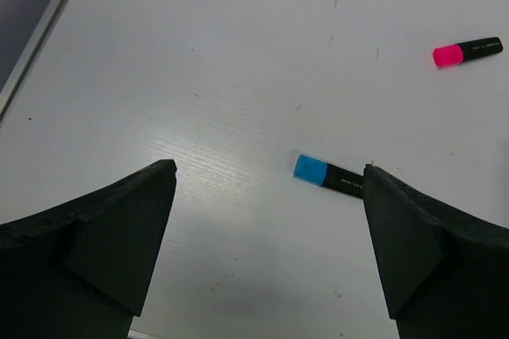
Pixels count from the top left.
<question>State the distance between the gripper fingertips and the pink highlighter at (x=453, y=54). Answer in centimeters.</question>
<answer>about 39.3 cm</answer>
<question>How far the fingers are from the blue highlighter at (x=311, y=170)? Answer in centimeters.</question>
<answer>about 23.6 cm</answer>
